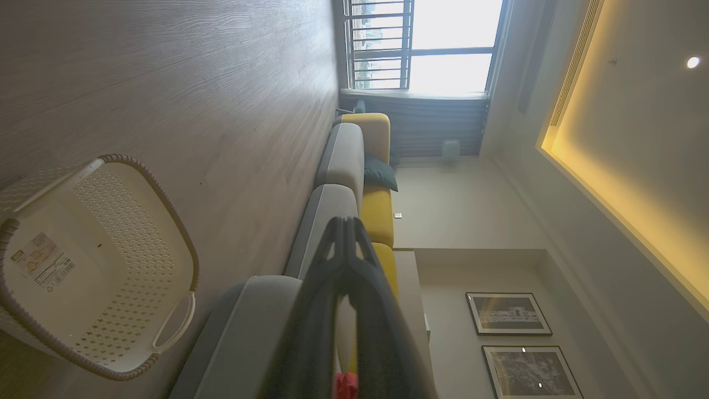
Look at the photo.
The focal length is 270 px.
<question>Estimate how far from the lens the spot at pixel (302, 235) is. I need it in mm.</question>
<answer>1520 millimetres</answer>
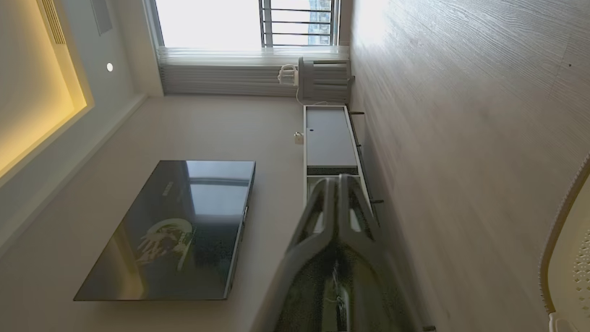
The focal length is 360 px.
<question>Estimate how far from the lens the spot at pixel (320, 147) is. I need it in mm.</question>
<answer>2259 millimetres</answer>
